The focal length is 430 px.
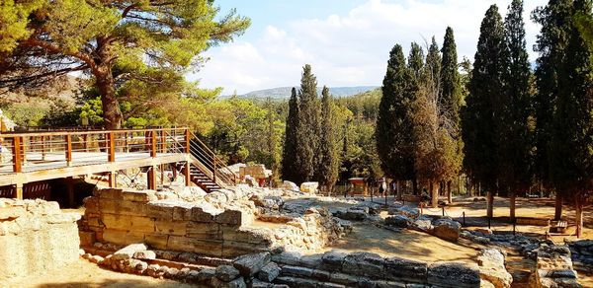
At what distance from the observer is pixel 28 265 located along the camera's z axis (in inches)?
342

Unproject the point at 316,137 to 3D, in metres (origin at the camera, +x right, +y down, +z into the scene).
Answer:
(1.74, -0.55, 36.88)

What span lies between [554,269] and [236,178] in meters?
16.0

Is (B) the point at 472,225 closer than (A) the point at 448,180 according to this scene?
Yes

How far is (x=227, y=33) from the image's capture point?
1880 cm

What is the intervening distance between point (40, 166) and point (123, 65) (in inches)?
319

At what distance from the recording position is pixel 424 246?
41.2 ft

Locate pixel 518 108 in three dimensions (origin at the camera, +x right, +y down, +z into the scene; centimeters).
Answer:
(1046, -165, 2022)

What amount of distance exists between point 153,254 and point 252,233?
2493mm

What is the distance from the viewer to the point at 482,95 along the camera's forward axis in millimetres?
22234

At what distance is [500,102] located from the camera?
68.1ft

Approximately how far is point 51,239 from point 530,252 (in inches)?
507

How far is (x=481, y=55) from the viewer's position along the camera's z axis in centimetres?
2266

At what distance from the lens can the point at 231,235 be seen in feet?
33.3

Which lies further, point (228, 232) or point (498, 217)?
point (498, 217)

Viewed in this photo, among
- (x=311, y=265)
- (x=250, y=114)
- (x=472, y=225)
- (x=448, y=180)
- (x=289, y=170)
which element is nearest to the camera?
(x=311, y=265)

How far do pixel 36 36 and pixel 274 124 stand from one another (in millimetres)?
40725

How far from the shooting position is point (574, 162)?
16.9 metres

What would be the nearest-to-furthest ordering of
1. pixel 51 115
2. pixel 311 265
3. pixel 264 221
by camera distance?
pixel 311 265 < pixel 264 221 < pixel 51 115

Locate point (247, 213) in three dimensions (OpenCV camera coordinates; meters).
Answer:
(-1.53, 2.18, 13.45)

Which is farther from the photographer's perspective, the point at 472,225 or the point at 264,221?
the point at 472,225

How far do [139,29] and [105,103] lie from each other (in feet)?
11.7

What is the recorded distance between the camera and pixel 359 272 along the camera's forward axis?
809 cm
